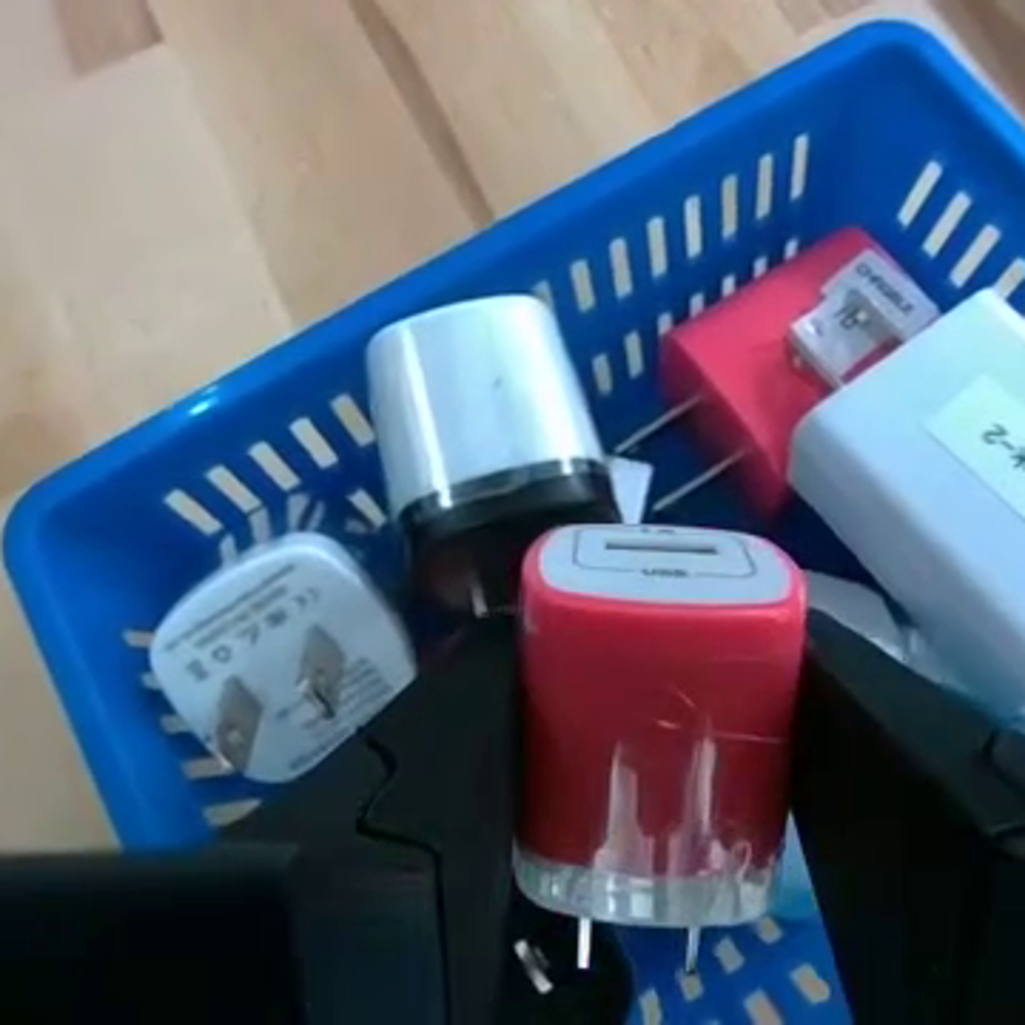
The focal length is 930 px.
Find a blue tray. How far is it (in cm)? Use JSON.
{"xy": [864, 140], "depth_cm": 14.6}
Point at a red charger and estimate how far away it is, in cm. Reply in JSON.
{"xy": [661, 607], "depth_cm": 9.0}
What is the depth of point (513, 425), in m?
0.120
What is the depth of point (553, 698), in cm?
9.2
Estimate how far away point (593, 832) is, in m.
0.094
